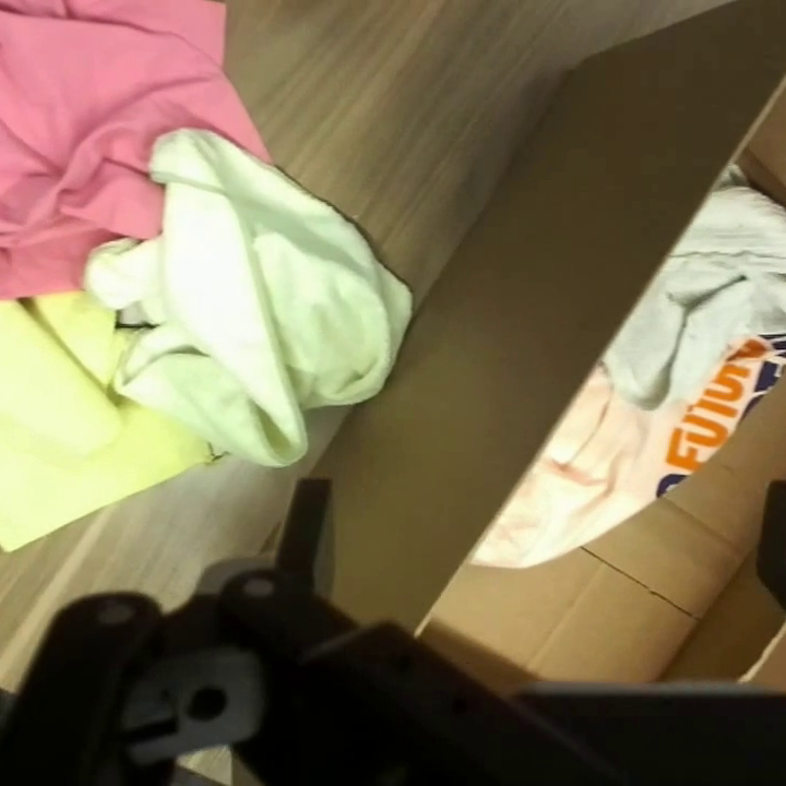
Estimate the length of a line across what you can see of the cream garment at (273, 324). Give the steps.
Physical size ≈ 18.3 cm
Edges: (128, 240), (381, 386)
Size in pixels = √((381 − 128)² + (386 − 240)²) = 292 px
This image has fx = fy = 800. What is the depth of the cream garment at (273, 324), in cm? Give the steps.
Depth = focal length × physical size / size in pixels = 800 × 18.3 / 292 = 50.1 cm
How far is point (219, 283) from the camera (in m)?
0.481
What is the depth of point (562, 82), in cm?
55.3
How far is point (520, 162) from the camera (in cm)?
54.8
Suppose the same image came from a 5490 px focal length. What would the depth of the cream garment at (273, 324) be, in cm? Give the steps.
Depth = focal length × physical size / size in pixels = 5490 × 18.3 / 292 = 344.1 cm
